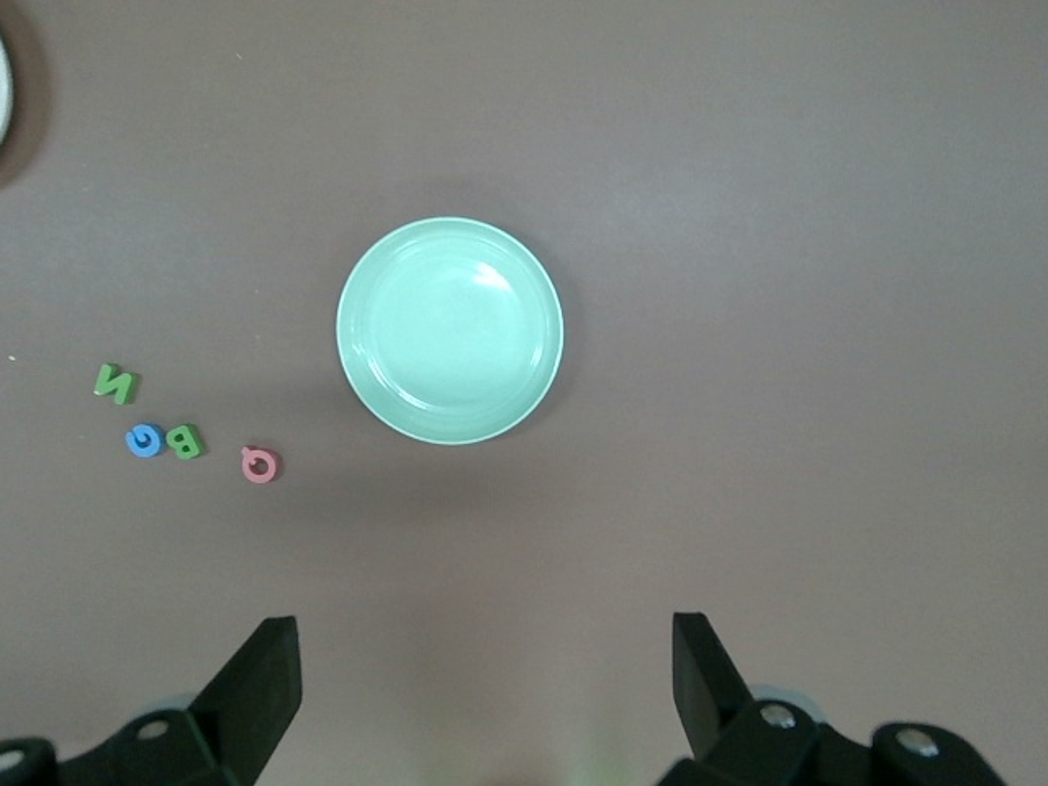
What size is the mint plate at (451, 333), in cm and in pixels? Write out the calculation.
True size ≈ 19.9 cm
Edge pixels: (336, 331), (564, 331)
Size in pixels = 564 − 336 = 228 px
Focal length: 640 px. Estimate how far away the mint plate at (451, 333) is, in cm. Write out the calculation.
Depth = focal length × true size ÷ size in pixels = 640 × 19.9 ÷ 228 = 55.9 cm
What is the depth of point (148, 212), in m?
0.567
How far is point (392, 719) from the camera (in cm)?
64.8
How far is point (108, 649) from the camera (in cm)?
64.5
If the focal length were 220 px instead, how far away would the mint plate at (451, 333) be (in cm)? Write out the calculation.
Depth = focal length × true size ÷ size in pixels = 220 × 19.9 ÷ 228 = 19.2 cm
